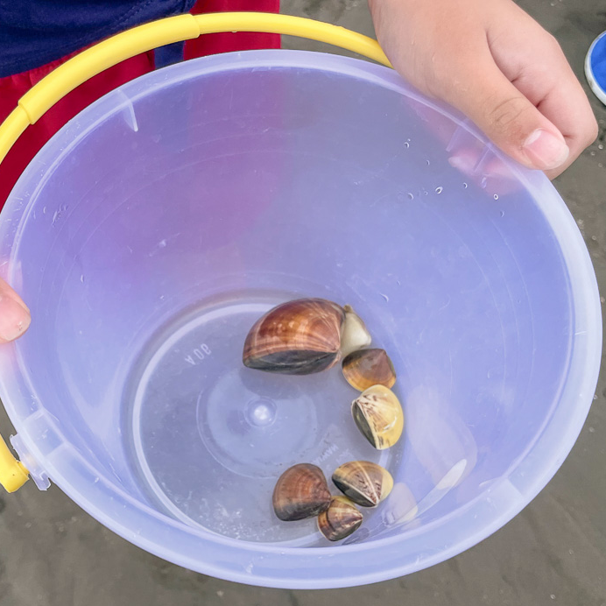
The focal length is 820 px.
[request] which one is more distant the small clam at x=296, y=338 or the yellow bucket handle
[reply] the small clam
